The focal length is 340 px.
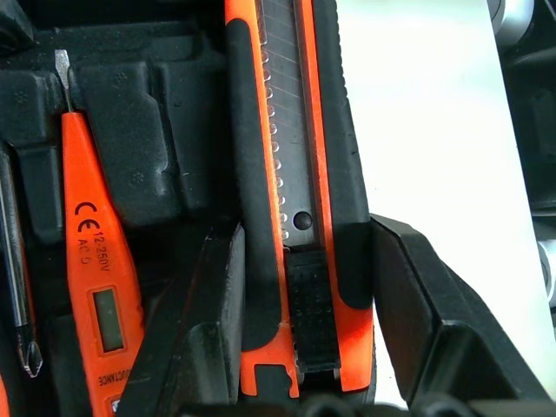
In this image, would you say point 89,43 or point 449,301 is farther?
point 89,43

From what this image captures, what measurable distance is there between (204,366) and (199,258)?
0.028 meters

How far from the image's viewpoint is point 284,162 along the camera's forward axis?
0.099m

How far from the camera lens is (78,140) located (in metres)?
0.095

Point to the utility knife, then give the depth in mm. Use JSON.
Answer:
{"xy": [295, 173], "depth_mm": 98}

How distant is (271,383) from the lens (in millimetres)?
94

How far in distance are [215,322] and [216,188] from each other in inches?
1.97

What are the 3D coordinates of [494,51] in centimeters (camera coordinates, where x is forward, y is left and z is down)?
(14.3, -9.2, -6.7)

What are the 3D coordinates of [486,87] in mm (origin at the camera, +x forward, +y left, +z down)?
(141, -87, -51)

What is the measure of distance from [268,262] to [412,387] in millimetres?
45

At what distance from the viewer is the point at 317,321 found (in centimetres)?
9.4

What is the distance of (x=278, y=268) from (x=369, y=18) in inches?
3.94

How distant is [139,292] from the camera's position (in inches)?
3.87

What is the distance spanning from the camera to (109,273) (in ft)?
0.307

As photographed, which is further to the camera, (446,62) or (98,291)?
(446,62)

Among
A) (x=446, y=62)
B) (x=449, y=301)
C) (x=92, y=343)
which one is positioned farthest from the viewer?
(x=446, y=62)

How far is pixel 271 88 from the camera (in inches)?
3.94

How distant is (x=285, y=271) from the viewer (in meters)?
0.095
